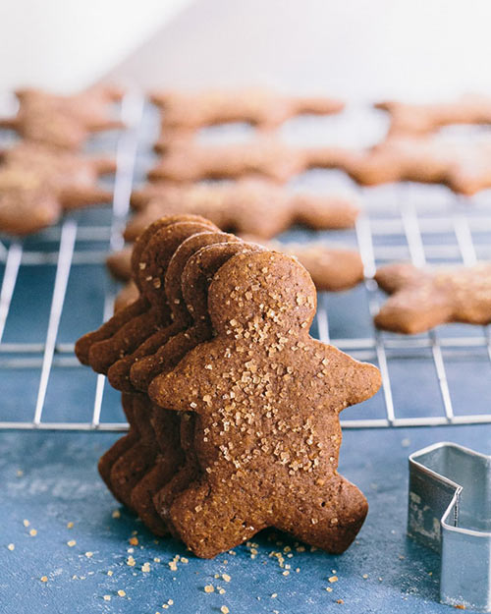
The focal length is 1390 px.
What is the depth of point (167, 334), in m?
0.391
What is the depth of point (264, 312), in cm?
37.2
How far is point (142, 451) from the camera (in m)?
0.409
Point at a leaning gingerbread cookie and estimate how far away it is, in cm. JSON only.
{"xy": [266, 414], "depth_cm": 37.8}
